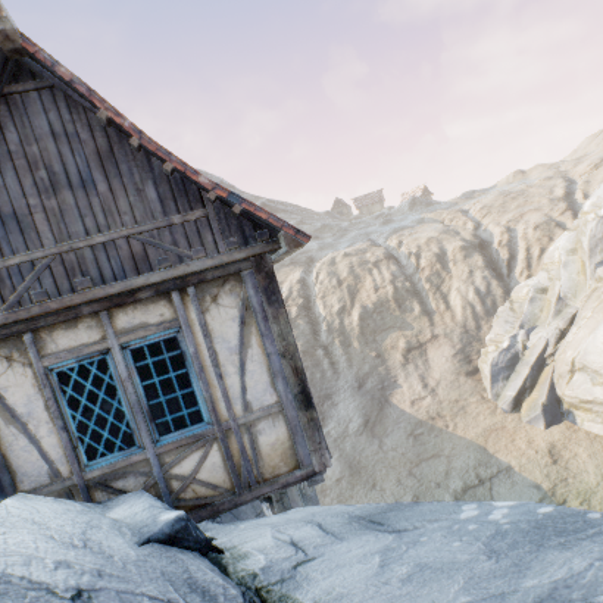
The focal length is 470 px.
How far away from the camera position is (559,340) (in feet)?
87.9

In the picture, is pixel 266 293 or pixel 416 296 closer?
pixel 266 293

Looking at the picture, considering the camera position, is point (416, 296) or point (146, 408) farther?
point (416, 296)

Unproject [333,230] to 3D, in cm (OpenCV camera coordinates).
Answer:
(498, -1078, 7327)

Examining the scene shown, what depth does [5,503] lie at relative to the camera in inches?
156

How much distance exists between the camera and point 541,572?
116 inches

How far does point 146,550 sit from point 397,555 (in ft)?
6.87

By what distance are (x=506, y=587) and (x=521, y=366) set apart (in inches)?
1064

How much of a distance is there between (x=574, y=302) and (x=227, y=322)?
2801 cm

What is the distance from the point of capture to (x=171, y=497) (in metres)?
5.82

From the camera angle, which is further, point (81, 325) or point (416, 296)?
point (416, 296)

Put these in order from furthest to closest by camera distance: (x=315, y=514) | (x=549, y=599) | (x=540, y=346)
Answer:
1. (x=540, y=346)
2. (x=315, y=514)
3. (x=549, y=599)

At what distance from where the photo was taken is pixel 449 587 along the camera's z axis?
3.13 meters

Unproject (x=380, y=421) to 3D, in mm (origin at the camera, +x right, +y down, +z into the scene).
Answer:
(4836, 7381, 28213)

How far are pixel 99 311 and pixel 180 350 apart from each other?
1049 millimetres

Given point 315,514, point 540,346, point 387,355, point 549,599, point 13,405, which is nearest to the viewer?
point 549,599

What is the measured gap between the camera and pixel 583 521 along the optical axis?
359 cm

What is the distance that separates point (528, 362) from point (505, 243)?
641 inches

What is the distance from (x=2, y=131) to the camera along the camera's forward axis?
5.43 meters

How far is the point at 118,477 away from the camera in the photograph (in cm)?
570

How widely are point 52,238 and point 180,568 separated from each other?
3.87m

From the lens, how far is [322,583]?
3680mm

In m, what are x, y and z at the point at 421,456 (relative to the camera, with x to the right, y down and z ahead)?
(6.45, 8.37, 24.60)
